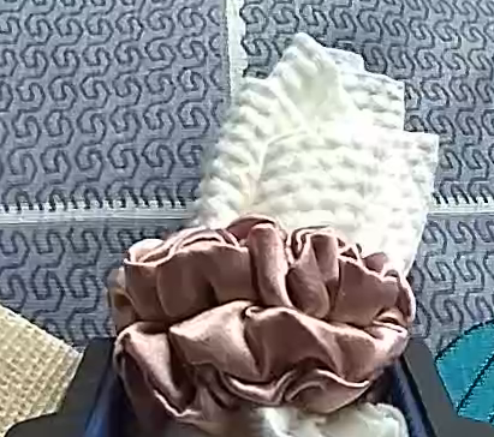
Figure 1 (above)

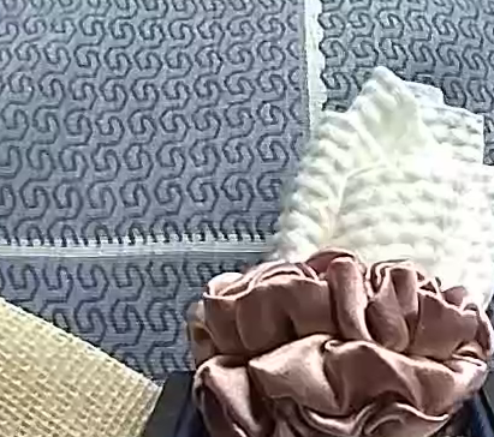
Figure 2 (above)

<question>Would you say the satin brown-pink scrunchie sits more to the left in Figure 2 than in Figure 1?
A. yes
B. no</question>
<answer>B</answer>
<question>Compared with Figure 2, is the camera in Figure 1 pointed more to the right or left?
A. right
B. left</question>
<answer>A</answer>
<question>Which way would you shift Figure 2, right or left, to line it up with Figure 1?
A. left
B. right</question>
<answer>A</answer>
